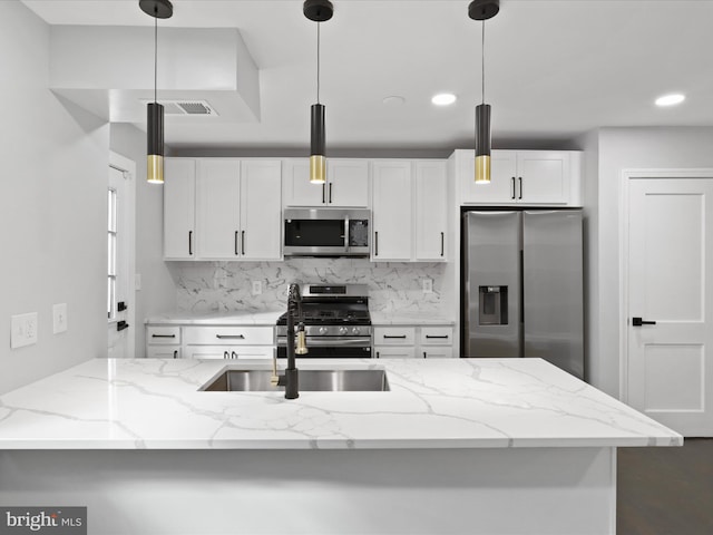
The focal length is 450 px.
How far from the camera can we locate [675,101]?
9.68 ft

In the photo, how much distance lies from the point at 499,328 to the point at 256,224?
219 centimetres

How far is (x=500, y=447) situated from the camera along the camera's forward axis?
1.25 m

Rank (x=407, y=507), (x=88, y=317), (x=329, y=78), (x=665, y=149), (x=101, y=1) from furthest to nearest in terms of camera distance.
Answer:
(x=665, y=149) → (x=329, y=78) → (x=88, y=317) → (x=101, y=1) → (x=407, y=507)

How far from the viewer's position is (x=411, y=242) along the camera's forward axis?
3939 millimetres

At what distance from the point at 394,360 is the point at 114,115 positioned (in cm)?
184

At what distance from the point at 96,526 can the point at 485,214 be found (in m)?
3.03

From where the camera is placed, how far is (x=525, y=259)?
11.5 feet

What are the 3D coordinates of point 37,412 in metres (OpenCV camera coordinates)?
(-0.99, 0.45, 1.39)

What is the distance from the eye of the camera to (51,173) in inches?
74.9

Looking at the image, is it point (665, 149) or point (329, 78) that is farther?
point (665, 149)

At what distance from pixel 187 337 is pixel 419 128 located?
2497mm

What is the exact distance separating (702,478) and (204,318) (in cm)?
370

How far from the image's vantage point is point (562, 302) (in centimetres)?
350

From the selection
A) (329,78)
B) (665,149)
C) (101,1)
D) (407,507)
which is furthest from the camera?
(665,149)

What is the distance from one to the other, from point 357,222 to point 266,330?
118cm

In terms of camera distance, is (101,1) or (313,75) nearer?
(101,1)

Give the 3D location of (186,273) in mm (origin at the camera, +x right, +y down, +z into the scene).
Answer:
(-1610, 58, 4258)

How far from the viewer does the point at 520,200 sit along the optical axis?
369cm

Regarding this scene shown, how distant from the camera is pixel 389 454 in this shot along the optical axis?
52.9 inches

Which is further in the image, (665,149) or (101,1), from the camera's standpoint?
(665,149)

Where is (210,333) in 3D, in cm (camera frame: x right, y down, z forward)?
(-118, 54, 363)

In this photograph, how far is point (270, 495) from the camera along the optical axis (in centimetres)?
133
